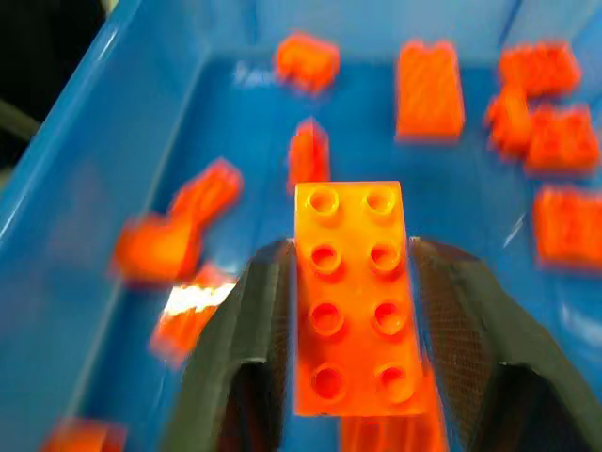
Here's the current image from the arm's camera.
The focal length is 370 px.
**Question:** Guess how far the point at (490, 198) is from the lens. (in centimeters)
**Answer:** Roughly 19.6 centimeters.

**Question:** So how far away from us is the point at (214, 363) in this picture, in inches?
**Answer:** The camera is 2.4 inches from the point at (214, 363).

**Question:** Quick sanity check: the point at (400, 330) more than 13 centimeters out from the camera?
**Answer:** no

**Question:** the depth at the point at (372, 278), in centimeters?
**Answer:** Roughly 9.5 centimeters.

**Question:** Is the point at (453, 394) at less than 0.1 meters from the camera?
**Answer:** yes

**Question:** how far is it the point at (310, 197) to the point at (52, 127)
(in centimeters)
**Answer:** The distance is about 11.6 centimeters.

